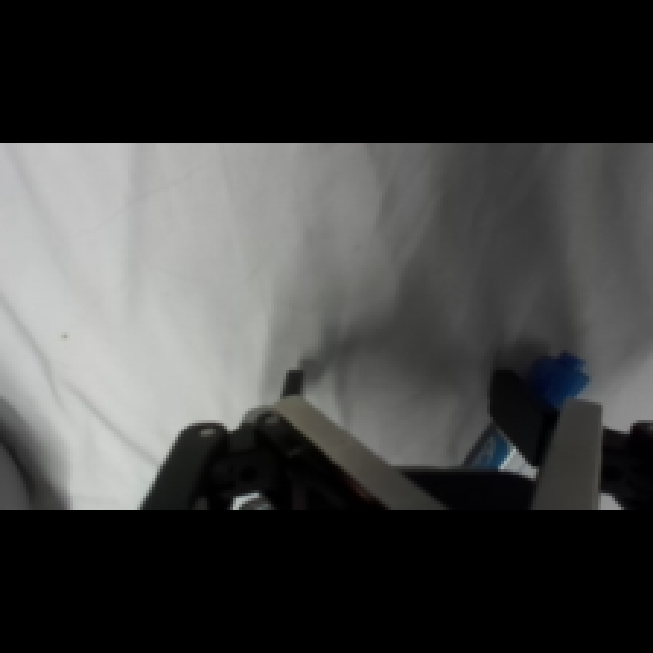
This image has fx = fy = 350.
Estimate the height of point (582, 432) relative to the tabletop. Approx. 5.9 cm
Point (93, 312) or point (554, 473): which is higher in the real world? Point (554, 473)
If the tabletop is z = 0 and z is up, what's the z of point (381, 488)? Approx. 8.5 cm
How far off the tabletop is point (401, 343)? Approx. 0.0 cm
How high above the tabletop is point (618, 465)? Approx. 5.4 cm
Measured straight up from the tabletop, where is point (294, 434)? Approx. 6.5 cm
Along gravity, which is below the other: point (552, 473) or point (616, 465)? Point (616, 465)
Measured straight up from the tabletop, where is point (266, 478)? Approx. 6.4 cm
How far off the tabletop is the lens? Approx. 15.0 cm
